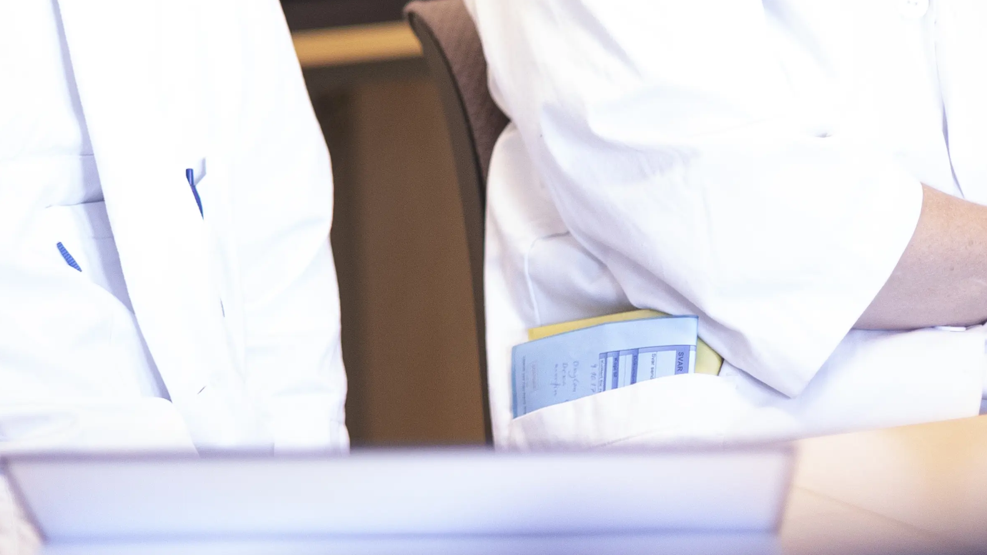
(1) what is distance of the white folder on table to the camera
I need it in m.
Solution: 1.24 m.
(2) What depth would a depth sensor at the camera report for the blue document, in m?
Solution: 1.92 m.
(3) How far off is point <742, 190> from whoever took this picture, in m?
Solution: 1.88 m.
(4) Using depth, how far is point <742, 190> from the blue document at <600, 359>, in m?
Solution: 0.13 m.
(5) What's the depth of point <667, 380> in this frame, in m?
Solution: 1.89 m.
